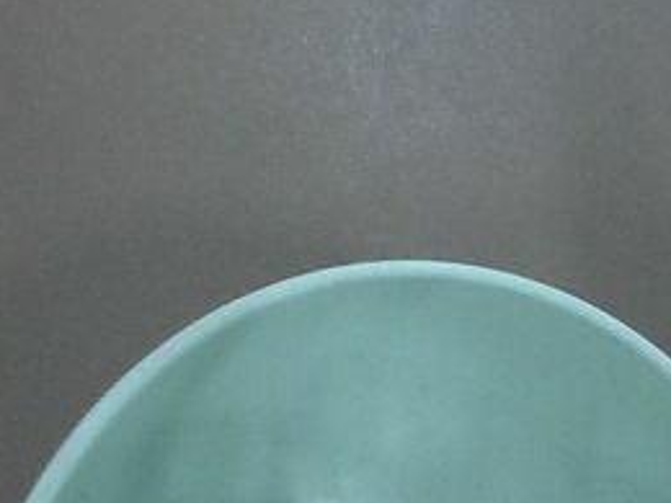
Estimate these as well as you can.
- more distant of the surface at (460, 9) / the surface at (55, 269): surface at (460, 9)
- more distant of the surface at (205, 292) / the surface at (205, 346): surface at (205, 292)
- more distant of the surface at (238, 65) / the surface at (148, 385): surface at (238, 65)
- d(the surface at (238, 65), the surface at (409, 236)) (millimeters): 54
- the surface at (409, 236) range from camera (millimeters): 268
- Euclidean the surface at (205, 346)–the surface at (460, 9) (millimeters): 133
